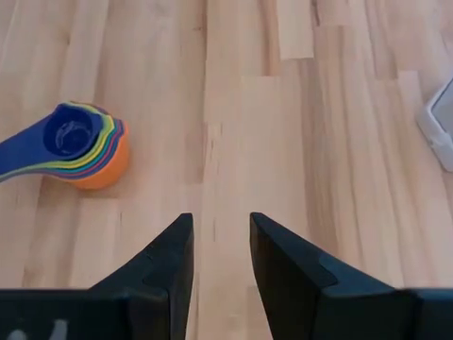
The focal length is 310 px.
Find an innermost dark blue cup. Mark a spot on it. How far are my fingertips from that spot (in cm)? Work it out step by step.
Where the fingertips would meet: pixel (224, 225), depth ≈ 10.9 cm
Innermost dark blue cup: pixel (69, 127), depth ≈ 29.9 cm
Forward = object depth - fingertip depth = 29.9 - 10.9 = 19.0 cm
Right of the fingertips ≈ -13.3 cm
Down from the fingertips ≈ -6.3 cm
Total distance = √(forward² + right² + down²) = √(19.0² + (-13.3)² + (-6.3)²) = 24.0 cm
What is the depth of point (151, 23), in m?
0.412
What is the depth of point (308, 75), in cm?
37.4
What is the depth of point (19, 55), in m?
0.408
